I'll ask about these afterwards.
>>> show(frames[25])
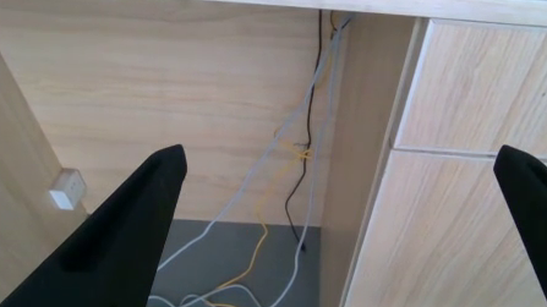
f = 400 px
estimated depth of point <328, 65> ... 84.3cm.
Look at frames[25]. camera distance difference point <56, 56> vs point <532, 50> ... 63.6cm.
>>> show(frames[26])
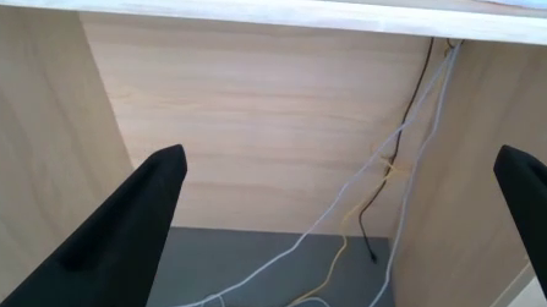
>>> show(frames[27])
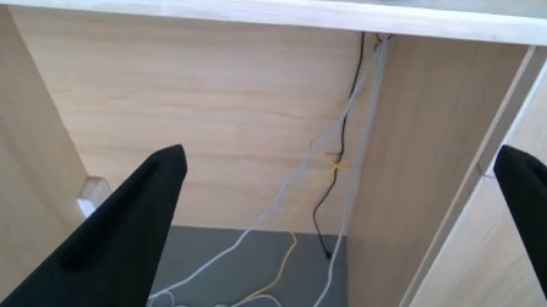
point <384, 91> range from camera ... 76.2cm.
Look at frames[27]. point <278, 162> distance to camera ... 103.3cm.
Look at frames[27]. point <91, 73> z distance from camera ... 92.4cm.
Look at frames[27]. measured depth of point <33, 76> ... 93.0cm.
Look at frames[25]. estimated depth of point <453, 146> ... 36.0cm.
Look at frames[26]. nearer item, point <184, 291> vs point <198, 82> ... Point <198, 82>.
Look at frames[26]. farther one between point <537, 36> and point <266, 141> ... Point <266, 141>.
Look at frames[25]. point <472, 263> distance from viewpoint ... 49.0cm.
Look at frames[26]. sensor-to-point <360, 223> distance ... 117.8cm.
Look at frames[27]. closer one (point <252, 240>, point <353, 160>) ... Point <353, 160>.
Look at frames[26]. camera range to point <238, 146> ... 102.4cm.
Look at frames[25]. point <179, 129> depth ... 103.6cm.
